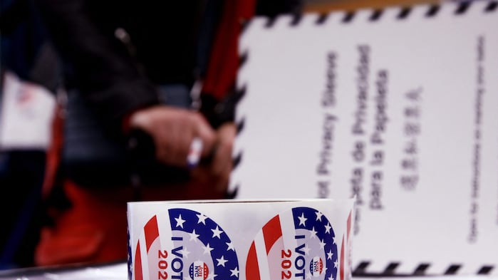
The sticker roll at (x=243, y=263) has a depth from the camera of 37.9 centimetres.
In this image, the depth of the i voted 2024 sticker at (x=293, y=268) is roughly 38.3 centimetres.
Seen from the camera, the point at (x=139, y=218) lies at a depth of 39.2 centimetres.
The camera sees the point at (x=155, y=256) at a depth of 38.7 centimetres.
